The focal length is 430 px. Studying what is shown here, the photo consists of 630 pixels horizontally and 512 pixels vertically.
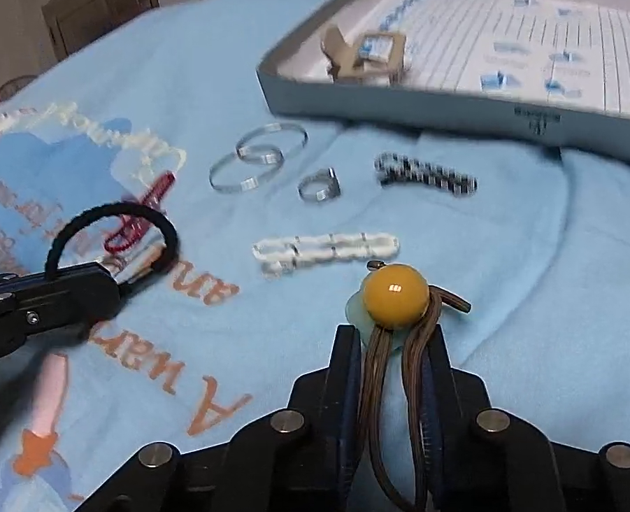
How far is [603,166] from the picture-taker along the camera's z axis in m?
0.172

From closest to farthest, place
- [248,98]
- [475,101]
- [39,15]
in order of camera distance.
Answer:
[475,101], [248,98], [39,15]

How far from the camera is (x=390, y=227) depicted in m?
0.180

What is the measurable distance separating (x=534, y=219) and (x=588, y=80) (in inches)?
5.64

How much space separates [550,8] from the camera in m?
0.295

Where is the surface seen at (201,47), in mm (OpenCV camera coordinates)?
(-111, -189, 360)

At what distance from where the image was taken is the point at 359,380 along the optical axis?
10.5cm

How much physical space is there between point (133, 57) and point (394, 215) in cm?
33.6

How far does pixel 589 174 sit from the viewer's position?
170 millimetres

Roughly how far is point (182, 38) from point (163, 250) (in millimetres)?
284

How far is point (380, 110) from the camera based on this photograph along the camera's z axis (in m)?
0.233

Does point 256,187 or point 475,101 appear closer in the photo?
point 475,101

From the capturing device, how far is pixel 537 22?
0.281 metres

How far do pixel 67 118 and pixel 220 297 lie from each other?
0.264m

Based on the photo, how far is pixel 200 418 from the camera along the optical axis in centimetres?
12.0

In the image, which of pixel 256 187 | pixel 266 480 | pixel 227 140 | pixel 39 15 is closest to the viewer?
pixel 266 480

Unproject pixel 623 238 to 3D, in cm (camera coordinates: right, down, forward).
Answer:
(11.6, -0.5, 13.3)

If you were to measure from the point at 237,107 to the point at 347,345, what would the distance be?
24.7 centimetres

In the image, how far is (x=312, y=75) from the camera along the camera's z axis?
30.5 cm

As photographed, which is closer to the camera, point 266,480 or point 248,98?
point 266,480

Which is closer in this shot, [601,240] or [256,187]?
[601,240]

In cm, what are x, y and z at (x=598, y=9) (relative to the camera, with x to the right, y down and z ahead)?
(25.1, -22.7, 28.3)

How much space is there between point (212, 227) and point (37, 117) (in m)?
0.272
